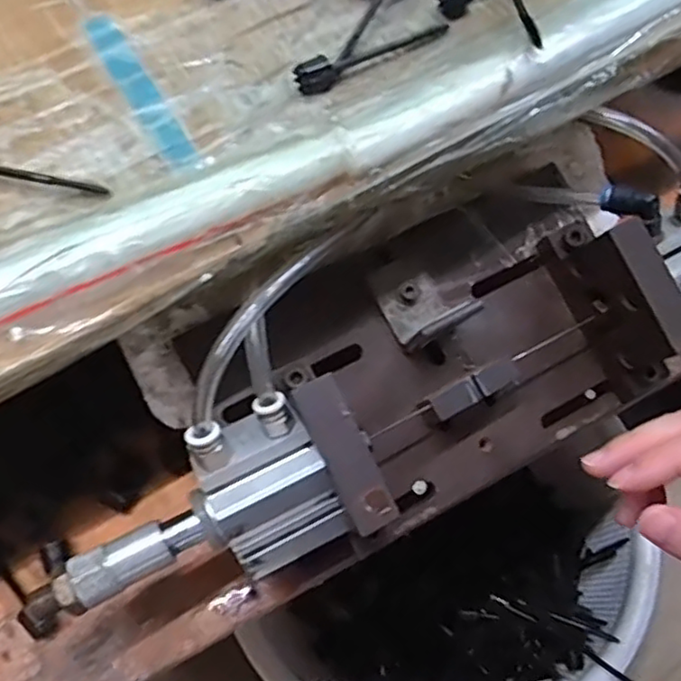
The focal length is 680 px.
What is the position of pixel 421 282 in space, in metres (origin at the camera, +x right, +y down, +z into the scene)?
(0.046, -0.032, 0.381)

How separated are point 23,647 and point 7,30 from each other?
31.1 centimetres

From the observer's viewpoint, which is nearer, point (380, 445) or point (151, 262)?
point (151, 262)

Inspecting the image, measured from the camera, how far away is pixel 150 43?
0.35 metres

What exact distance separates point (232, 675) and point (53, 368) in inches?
14.05

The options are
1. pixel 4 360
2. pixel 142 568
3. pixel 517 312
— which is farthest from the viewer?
pixel 517 312

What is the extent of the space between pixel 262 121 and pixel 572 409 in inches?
9.04

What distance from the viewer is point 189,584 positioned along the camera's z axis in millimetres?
366

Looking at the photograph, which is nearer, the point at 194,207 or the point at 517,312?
the point at 194,207

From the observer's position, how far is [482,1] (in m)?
0.37

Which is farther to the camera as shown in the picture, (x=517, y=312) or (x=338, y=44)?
(x=517, y=312)

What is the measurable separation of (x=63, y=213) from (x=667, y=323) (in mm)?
285

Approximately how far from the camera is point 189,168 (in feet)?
1.02

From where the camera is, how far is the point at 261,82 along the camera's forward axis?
0.34 m

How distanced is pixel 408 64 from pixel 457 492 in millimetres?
223

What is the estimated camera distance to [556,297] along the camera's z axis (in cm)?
39.6

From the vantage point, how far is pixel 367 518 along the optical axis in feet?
0.95

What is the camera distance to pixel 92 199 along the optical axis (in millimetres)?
306

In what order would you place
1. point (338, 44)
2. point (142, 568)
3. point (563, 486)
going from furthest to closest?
point (563, 486)
point (338, 44)
point (142, 568)

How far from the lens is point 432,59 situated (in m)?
0.34

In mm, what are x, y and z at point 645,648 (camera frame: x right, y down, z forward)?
(229, 231, 493)

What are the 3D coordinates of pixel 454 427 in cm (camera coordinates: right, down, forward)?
(6.3, 4.9, 37.4)

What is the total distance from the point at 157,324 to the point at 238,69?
140 mm
